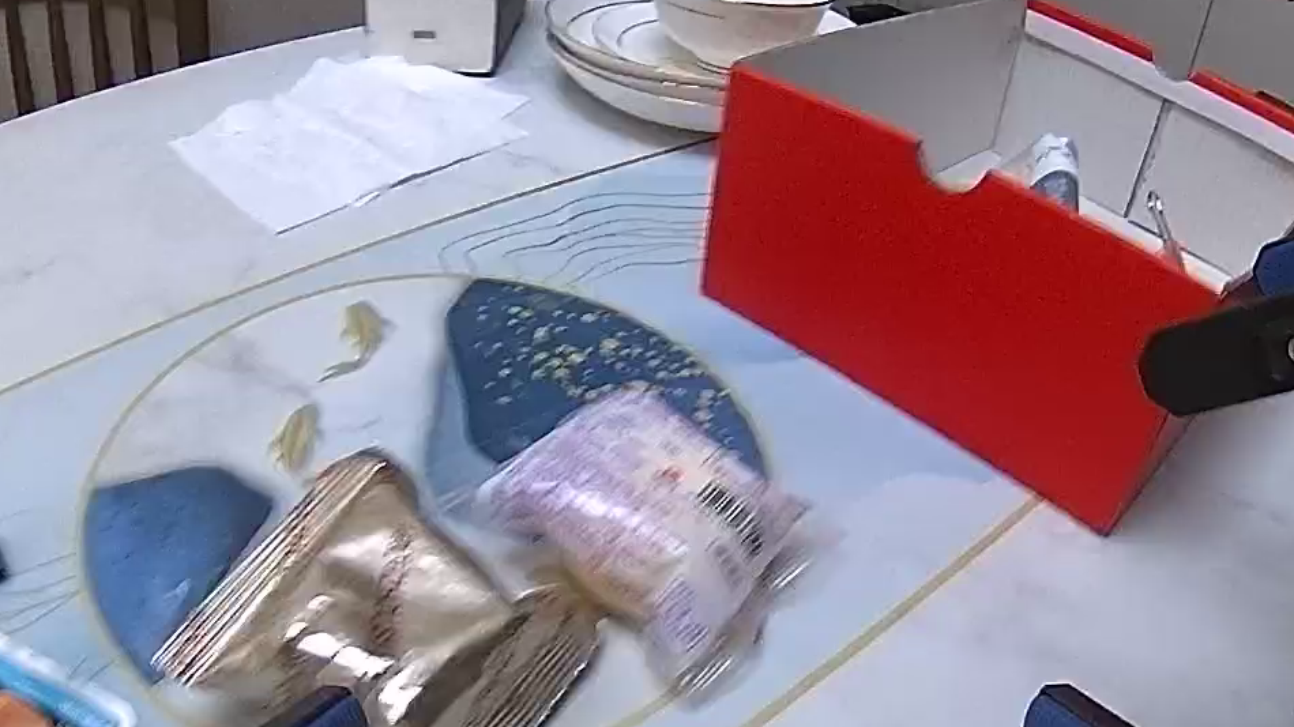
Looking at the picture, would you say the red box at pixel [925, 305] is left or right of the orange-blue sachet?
right
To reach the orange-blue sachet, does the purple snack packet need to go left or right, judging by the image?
left
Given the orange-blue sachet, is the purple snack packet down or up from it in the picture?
up
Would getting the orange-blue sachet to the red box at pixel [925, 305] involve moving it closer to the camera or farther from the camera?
farther
